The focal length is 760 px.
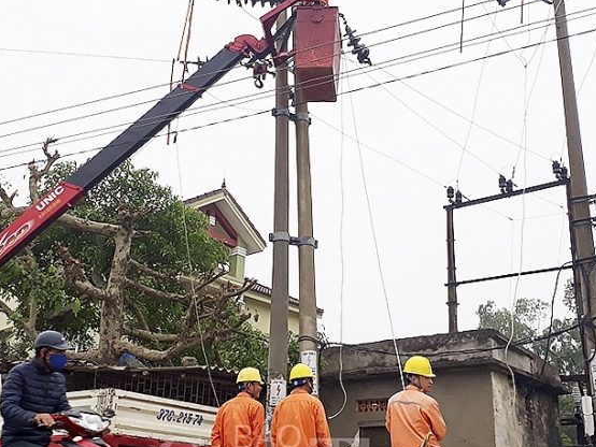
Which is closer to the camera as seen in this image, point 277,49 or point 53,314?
point 277,49

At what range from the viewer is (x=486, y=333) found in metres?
13.2

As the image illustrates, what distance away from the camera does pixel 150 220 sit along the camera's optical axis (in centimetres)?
1671

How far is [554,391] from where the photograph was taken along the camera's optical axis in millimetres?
15422

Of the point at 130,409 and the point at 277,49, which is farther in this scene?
the point at 277,49

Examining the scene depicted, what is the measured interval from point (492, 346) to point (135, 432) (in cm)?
727

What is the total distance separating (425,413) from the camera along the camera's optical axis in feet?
23.2

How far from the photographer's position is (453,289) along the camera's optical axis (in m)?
18.0

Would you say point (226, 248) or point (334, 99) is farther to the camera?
point (226, 248)

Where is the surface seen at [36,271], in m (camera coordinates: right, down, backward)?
(-4.89, 0.89, -14.22)

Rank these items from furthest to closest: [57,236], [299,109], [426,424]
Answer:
[57,236], [299,109], [426,424]

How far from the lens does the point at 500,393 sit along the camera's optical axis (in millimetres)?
12881

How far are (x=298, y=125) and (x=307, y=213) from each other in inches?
56.5

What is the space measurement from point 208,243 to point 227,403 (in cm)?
960

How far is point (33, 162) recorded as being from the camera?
14084 mm

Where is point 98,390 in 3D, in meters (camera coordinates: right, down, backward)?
(-2.06, 1.73, -7.83)

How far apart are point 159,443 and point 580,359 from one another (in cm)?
3230

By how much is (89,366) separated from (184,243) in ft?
21.4

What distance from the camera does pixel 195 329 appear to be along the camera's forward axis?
43.3 feet

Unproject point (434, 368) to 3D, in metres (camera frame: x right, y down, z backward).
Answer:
(2.39, 2.54, -13.20)

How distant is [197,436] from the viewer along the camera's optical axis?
887 cm

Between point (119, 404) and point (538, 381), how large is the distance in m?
9.24

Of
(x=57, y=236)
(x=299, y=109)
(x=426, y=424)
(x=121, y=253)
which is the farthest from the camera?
(x=57, y=236)
